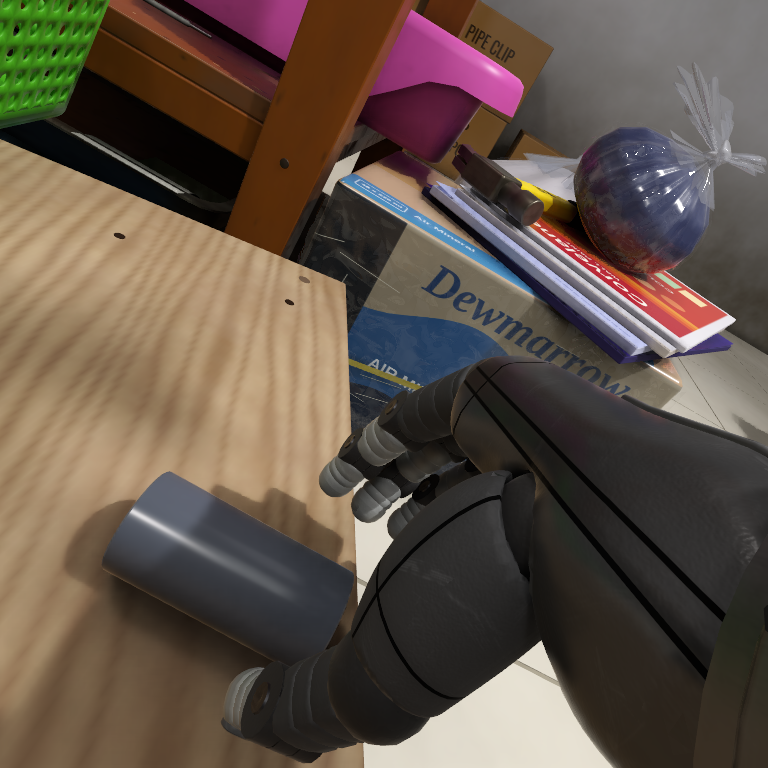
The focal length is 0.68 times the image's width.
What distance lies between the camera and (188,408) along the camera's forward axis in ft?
0.727

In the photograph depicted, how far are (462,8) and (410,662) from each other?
0.860 meters

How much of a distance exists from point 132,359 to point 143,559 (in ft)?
0.369

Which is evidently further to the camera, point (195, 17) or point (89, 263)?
point (195, 17)

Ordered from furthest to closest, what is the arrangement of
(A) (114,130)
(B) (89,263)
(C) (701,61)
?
(C) (701,61), (A) (114,130), (B) (89,263)

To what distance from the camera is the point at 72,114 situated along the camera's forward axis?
566 millimetres

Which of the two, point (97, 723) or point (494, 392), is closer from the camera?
point (494, 392)

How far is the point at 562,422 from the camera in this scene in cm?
8.0

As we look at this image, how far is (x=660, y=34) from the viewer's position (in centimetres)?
178.3

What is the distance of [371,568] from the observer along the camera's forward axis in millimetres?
422

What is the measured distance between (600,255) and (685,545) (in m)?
0.517

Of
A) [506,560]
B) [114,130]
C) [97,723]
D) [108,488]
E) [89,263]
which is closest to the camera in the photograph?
[506,560]

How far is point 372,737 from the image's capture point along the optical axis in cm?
8.3

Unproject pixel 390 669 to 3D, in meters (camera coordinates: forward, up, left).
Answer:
(0.079, -0.043, -0.001)

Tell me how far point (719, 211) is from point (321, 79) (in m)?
2.140

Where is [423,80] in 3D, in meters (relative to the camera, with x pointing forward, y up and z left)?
(0.442, 0.253, -0.033)

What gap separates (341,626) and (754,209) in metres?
2.400

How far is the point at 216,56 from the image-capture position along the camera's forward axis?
0.426 metres

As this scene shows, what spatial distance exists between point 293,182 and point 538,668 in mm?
435

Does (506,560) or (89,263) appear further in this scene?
(89,263)

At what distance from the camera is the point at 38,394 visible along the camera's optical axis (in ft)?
0.631

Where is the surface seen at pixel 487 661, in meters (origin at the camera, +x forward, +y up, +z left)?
(0.075, -0.040, -0.015)

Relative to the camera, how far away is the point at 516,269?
0.428 metres
